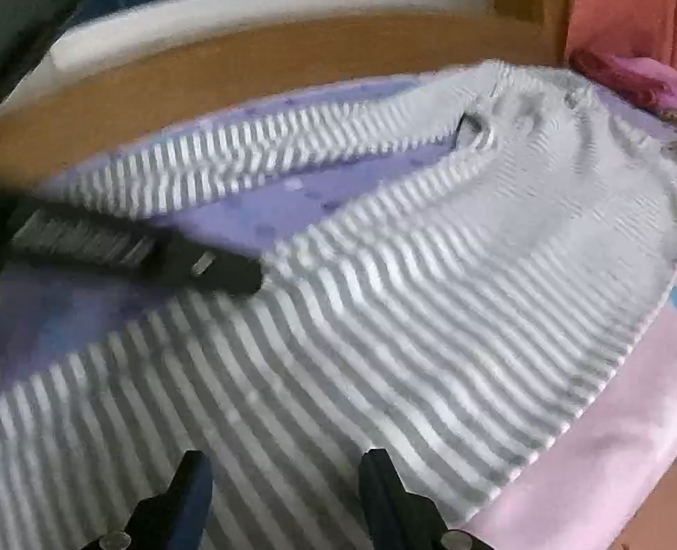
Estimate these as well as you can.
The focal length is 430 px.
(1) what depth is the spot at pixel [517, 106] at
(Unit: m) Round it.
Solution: 0.33 metres
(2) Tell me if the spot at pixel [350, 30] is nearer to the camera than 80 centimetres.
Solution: yes
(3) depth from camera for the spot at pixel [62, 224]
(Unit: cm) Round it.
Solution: 9 centimetres
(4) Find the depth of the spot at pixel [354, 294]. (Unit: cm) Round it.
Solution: 16 centimetres
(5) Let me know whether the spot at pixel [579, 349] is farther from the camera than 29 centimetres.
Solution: no
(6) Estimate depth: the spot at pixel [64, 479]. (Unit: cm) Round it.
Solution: 10 centimetres
